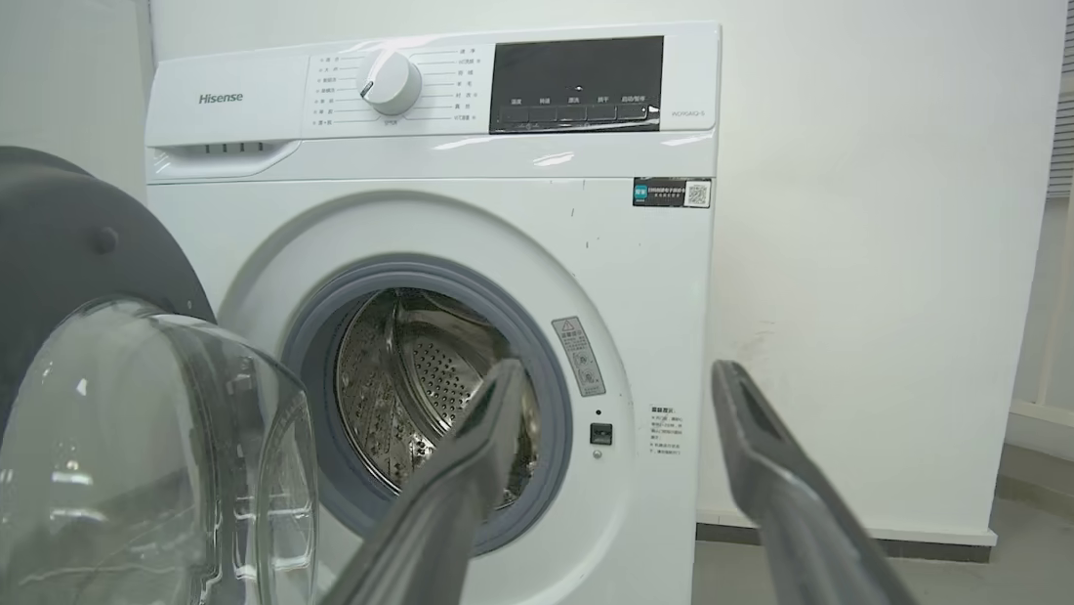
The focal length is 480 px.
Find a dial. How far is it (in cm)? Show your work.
Pixel: (389, 81)
Edge pixels: (368, 102), (409, 61)
Apparent size = sqrt((409 - 368)^2 + (102 - 61)^2) = 58 px
Real size: about 5.3 cm
Depth = focal length * real size / apparent size = 480 * 5.3 / 58 = 43.9 cm
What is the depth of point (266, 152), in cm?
47.2
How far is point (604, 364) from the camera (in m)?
0.471
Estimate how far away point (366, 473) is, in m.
0.615
